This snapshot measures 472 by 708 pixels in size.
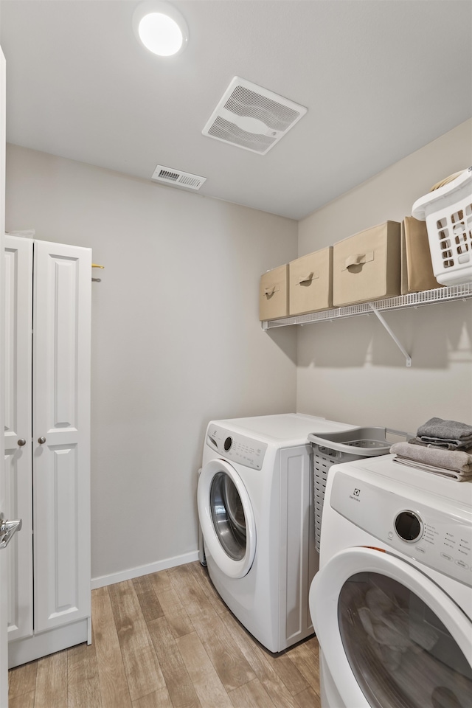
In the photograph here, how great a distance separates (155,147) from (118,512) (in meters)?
2.06

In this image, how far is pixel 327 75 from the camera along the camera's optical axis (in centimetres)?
139

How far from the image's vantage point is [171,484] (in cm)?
228

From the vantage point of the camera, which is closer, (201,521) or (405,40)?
(405,40)

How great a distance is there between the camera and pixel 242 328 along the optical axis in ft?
8.34

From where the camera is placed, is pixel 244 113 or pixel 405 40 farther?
pixel 244 113

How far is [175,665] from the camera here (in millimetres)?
1531

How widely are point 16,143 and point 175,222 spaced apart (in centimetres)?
90

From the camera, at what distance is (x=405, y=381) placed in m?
1.88

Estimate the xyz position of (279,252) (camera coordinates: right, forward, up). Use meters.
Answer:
(0.33, 2.70, 0.77)

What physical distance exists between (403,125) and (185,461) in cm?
219

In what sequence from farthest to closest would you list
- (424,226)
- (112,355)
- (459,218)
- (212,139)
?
1. (112,355)
2. (212,139)
3. (424,226)
4. (459,218)

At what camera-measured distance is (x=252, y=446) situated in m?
1.68

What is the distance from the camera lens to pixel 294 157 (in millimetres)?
1930

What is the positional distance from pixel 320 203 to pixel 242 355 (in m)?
1.20

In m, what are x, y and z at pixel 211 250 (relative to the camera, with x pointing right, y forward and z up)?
(-0.17, 2.42, 0.71)

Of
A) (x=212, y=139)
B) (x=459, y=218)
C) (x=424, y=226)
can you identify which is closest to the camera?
(x=459, y=218)

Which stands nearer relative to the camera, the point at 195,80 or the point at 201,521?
the point at 195,80

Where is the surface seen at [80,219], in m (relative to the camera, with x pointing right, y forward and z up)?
(-0.88, 2.02, 0.76)

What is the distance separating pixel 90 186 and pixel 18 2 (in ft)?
3.07

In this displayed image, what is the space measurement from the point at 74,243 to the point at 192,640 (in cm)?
212

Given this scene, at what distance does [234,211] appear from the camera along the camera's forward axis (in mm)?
2506

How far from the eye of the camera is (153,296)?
2.23m
